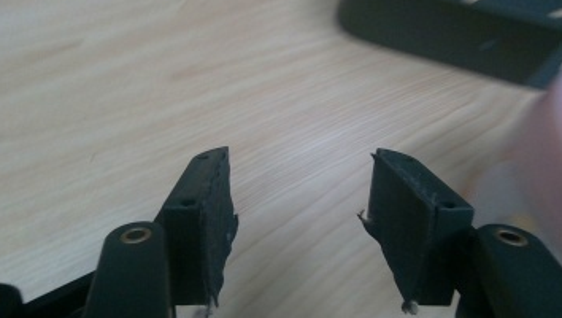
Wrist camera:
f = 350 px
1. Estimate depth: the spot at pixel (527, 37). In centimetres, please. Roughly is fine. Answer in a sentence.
Seen from the camera, the spot at pixel (527, 37) lies at a depth of 19 centimetres.
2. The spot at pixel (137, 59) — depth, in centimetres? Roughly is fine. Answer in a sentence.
The distance between the lens and the spot at pixel (137, 59) is 20 centimetres.
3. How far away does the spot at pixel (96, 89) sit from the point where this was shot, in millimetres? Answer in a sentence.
In this image, the depth of the spot at pixel (96, 89) is roughly 181 millimetres.
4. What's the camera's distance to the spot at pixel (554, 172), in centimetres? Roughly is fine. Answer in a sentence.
Looking through the camera, the spot at pixel (554, 172) is about 8 centimetres away.
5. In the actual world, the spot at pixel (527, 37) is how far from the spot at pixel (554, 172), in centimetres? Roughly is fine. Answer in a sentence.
distance from the spot at pixel (527, 37) to the spot at pixel (554, 172) is roughly 14 centimetres
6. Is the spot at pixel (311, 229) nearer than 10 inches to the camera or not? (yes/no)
yes
